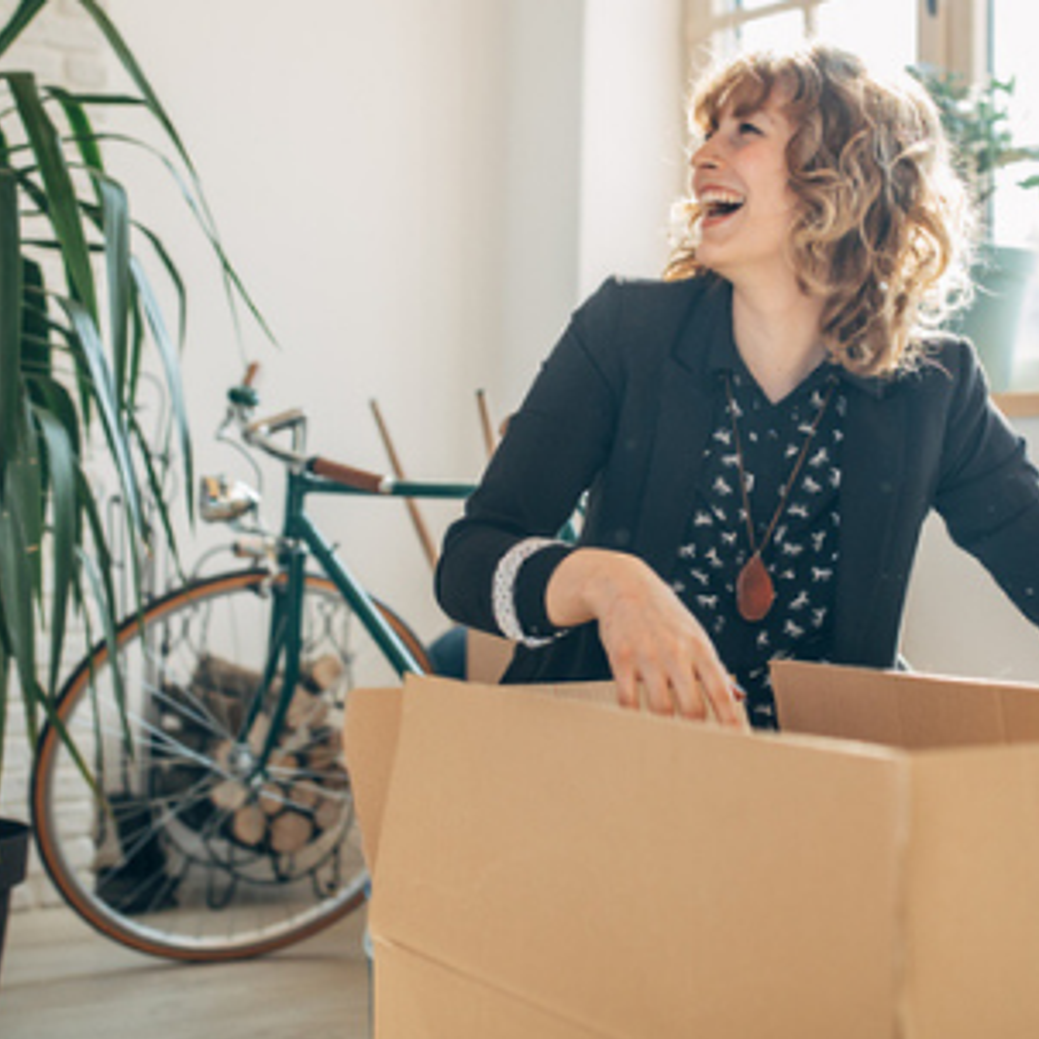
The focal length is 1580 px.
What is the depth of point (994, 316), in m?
2.822
